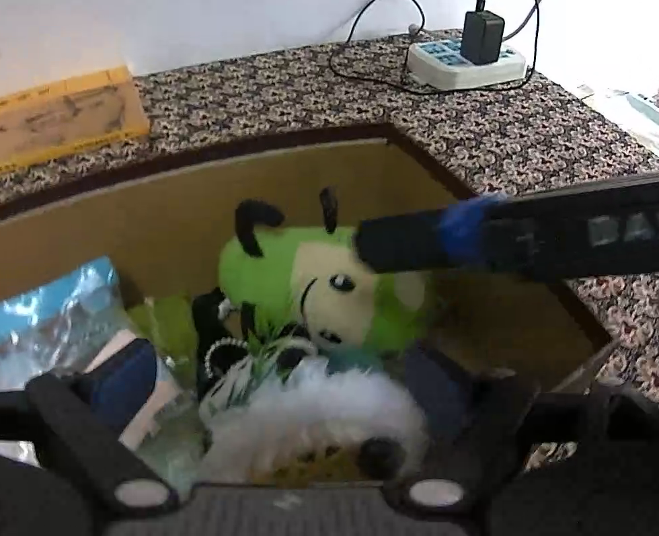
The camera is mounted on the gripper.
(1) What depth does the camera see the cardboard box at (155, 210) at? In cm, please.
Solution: 29.0
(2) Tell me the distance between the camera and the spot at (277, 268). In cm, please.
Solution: 28.1
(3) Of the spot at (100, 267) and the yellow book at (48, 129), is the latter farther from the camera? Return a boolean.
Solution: True
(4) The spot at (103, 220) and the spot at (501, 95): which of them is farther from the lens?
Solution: spot at (501, 95)
